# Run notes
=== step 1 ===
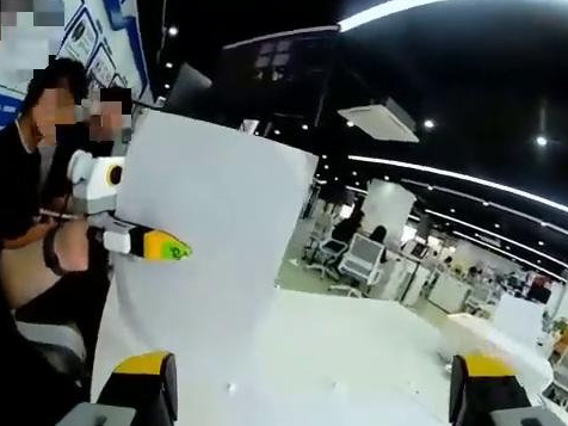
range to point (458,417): 2 inches.
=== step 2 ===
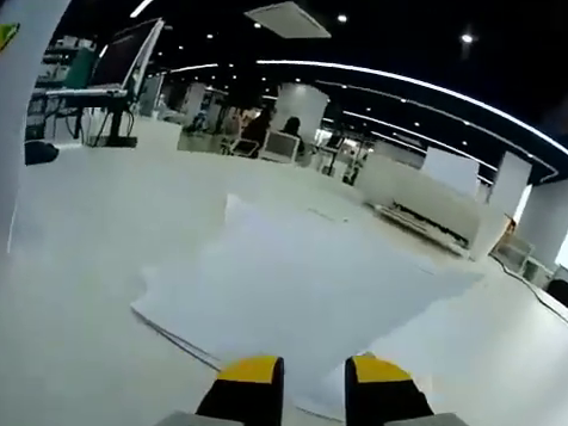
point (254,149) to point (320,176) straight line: 107 inches.
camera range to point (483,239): 19 inches.
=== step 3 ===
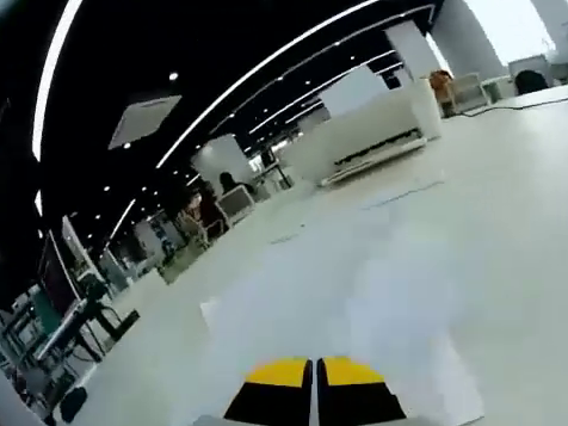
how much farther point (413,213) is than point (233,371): 3 inches.
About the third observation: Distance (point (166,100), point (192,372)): 137 inches.
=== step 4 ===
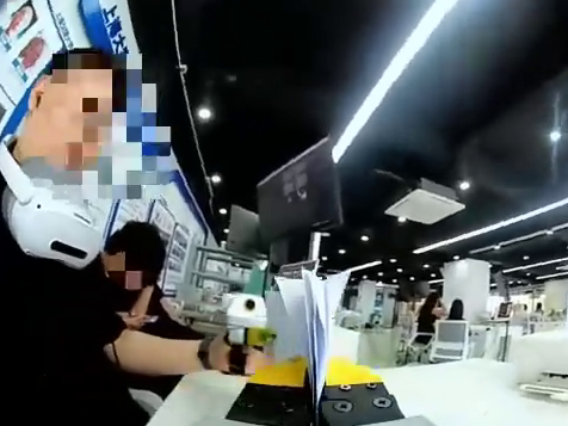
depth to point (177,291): 160 inches.
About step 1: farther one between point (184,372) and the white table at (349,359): The white table at (349,359).
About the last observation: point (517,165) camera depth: 86 inches.
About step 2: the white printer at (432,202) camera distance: 23 inches.
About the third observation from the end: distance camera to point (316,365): 5 inches.
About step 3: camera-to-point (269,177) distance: 147 inches.
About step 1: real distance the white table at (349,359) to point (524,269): 237 inches.
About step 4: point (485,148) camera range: 88 inches.
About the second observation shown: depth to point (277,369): 3 inches.
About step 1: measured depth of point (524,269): 139 inches.
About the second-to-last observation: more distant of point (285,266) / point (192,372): Point (285,266).
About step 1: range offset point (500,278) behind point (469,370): 149 inches.
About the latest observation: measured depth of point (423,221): 144 inches.
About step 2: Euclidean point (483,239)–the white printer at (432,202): 7 inches.
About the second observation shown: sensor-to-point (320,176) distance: 40 inches.
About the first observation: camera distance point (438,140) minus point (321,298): 97 inches.
